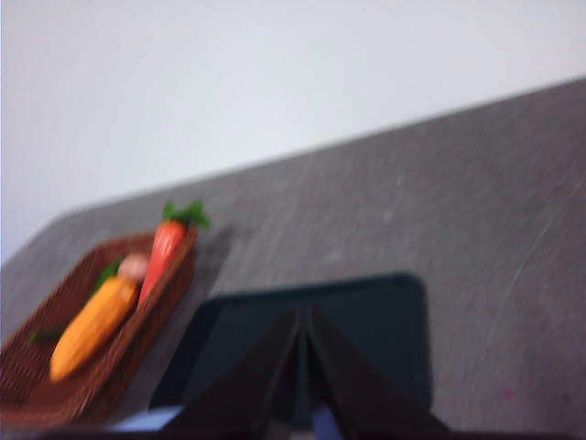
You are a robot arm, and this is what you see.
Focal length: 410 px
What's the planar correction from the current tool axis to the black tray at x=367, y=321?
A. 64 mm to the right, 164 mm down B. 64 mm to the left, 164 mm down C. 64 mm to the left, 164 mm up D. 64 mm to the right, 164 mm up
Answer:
A. 64 mm to the right, 164 mm down
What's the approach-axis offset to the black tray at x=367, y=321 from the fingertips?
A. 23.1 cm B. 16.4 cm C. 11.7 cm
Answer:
A. 23.1 cm
